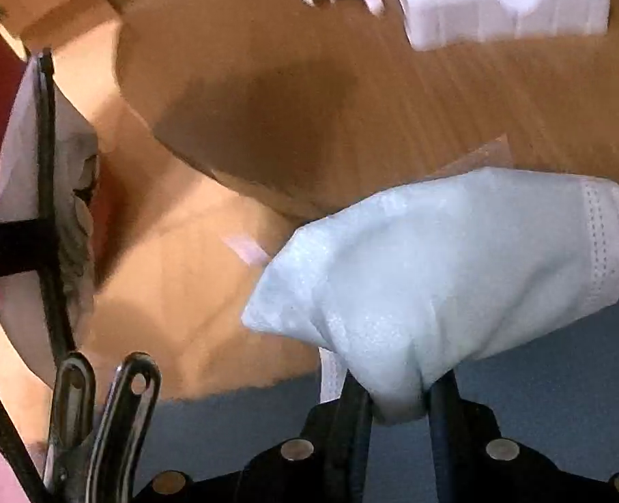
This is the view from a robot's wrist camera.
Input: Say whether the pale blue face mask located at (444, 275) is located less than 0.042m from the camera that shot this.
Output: No
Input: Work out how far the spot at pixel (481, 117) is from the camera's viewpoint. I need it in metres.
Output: Roughly 0.166m.
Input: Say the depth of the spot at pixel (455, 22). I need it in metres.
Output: I'd say 0.173m.
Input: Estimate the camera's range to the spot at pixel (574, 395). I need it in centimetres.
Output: It's 19.5cm away.
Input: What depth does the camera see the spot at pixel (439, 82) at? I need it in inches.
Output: Close to 7.1in.
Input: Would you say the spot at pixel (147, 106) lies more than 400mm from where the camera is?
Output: No
